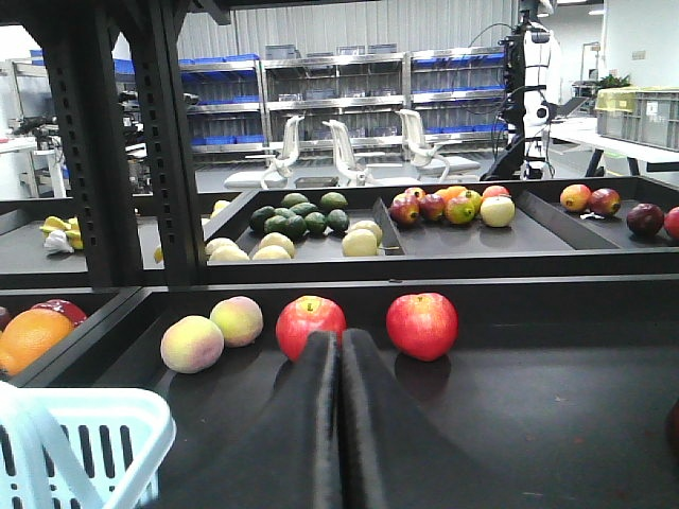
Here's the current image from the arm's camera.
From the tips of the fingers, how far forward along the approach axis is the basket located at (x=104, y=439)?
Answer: Roughly 0.227 m ahead of the tips.
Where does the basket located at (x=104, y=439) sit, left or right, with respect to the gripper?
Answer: The answer is left.
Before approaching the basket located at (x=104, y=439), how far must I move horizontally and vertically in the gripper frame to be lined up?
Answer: You'd move 0.176 m left and 0.221 m down.
